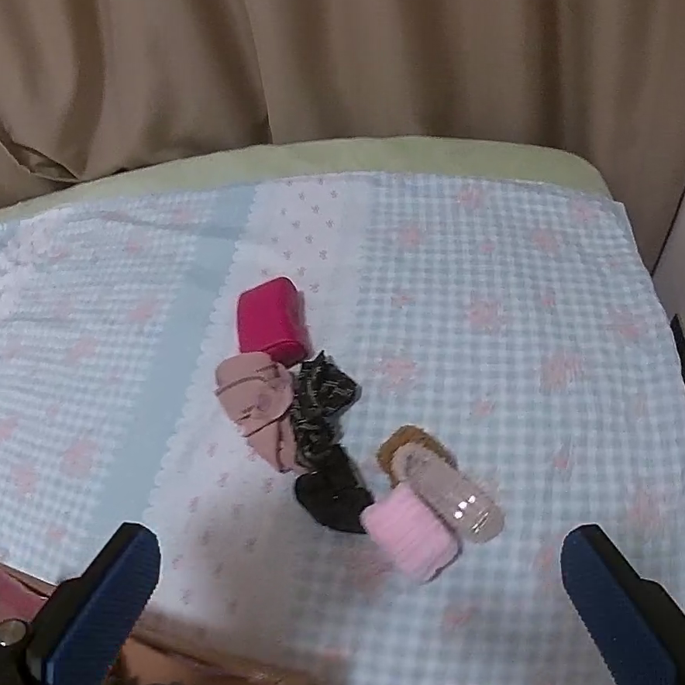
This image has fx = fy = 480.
The beige cloth appears at a camera distance of 56.1 centimeters.
The physical width of the light pink roll at (401, 523) comes out to 4.8 centimeters.
The camera sees the light pink roll at (401, 523) at a depth of 36.2 centimeters.
